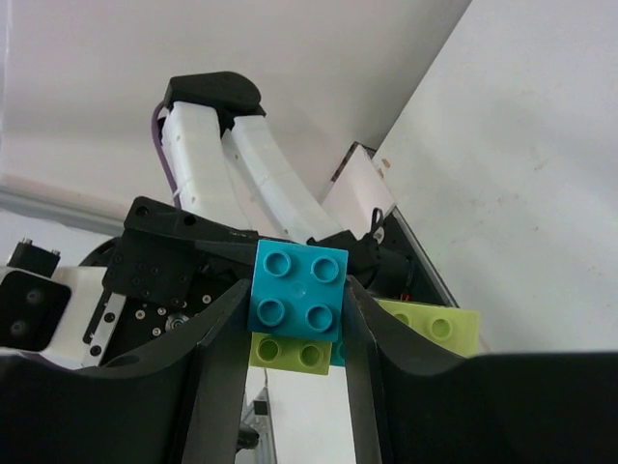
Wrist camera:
Question: The point at (119, 130) to the point at (74, 99), how far?
A. 1.7 in B. 0.6 in C. 2.8 in D. 1.0 in
Answer: C. 2.8 in

Question: What's the camera depth reading for the point at (119, 130)?
A. 50.5 in B. 23.8 in C. 107.1 in
Answer: B. 23.8 in

Question: Nearer to camera: the point at (226, 33), or the point at (183, 202)?
A. the point at (226, 33) B. the point at (183, 202)
Answer: B. the point at (183, 202)

Question: How far away does the point at (323, 409) sit from the point where this was shot?
A. 43.2 in B. 23.9 in
Answer: B. 23.9 in

Question: Depth estimate for the point at (74, 99), please.
A. 10.7 in B. 45.3 in C. 93.0 in D. 22.0 in
Answer: D. 22.0 in

Question: Work out how far the point at (428, 348) is from the camera's viewpoint.
A. 3.1 in B. 6.1 in C. 12.2 in
Answer: A. 3.1 in

Question: i need the depth for the point at (70, 194)
A. 25.7 in B. 15.8 in
Answer: A. 25.7 in

